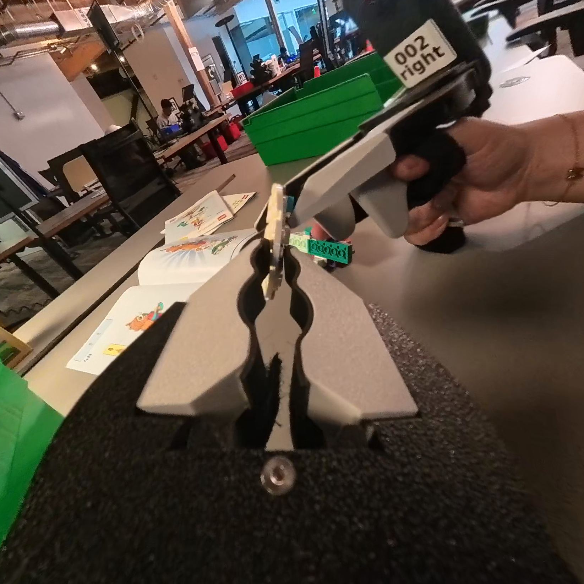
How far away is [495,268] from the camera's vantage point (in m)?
0.20

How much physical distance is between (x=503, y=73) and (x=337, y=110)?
300 mm

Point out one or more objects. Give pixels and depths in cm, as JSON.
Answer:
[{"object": "counter", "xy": [487, 323], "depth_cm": 17.8}]

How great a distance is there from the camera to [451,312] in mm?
192

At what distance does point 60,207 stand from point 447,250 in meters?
5.47

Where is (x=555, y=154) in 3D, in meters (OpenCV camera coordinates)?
(0.171, -0.091, 0.193)

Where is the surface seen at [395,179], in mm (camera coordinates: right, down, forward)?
(58, -65, 163)

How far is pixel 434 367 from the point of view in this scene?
7.8 centimetres

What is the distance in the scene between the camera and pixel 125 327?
0.32 meters

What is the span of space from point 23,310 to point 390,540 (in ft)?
10.11

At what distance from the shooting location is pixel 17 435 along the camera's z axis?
0.17 meters

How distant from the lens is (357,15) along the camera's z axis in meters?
0.18

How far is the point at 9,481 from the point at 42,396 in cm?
17.4

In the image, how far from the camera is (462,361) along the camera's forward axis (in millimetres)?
167

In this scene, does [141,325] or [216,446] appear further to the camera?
[141,325]

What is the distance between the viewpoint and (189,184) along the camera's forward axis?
14.857ft

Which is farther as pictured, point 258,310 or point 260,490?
point 258,310

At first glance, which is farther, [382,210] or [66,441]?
[382,210]
